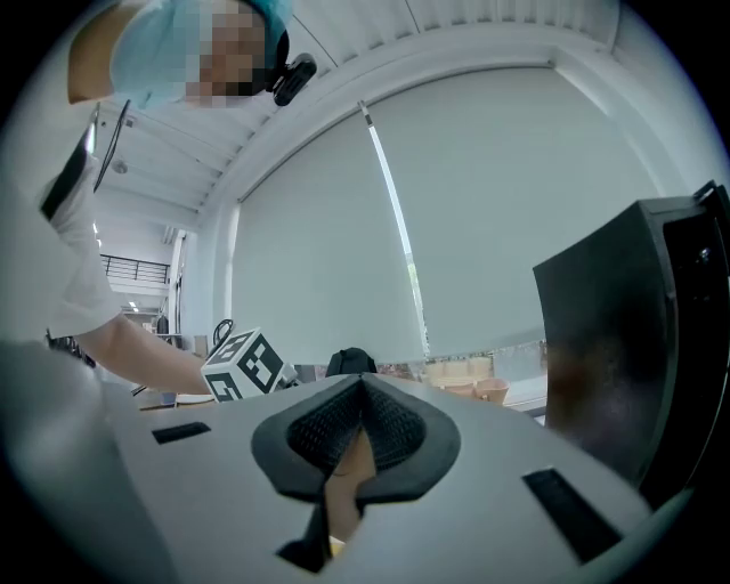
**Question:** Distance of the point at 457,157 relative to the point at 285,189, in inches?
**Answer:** 49.6 inches or so.

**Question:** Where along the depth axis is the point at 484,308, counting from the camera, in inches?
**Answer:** Maybe 23.5 inches.

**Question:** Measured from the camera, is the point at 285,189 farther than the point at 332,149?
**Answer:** Yes.

